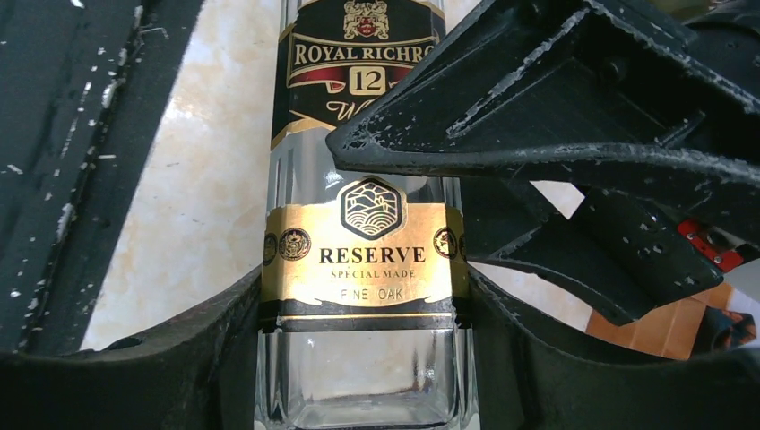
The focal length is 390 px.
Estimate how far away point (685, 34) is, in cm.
9.0
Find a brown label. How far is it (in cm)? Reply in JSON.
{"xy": [362, 251], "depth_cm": 11.0}
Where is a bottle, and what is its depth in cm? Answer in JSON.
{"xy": [365, 335], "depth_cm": 10.5}
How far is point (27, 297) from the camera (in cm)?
17.7
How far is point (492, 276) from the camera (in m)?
0.34
